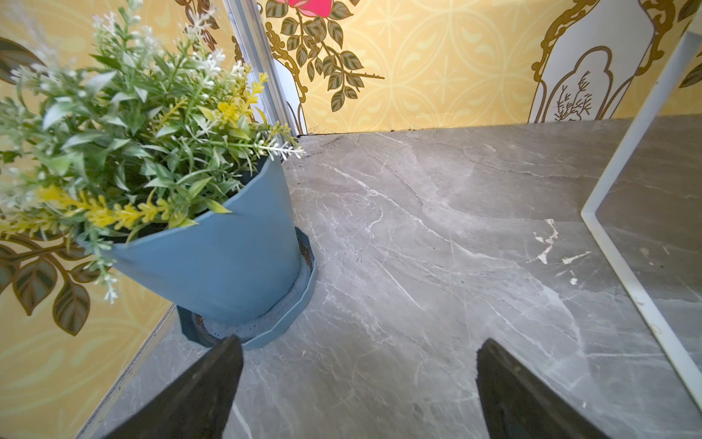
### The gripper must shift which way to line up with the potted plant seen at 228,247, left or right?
left

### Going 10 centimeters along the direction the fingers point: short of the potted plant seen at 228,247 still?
no

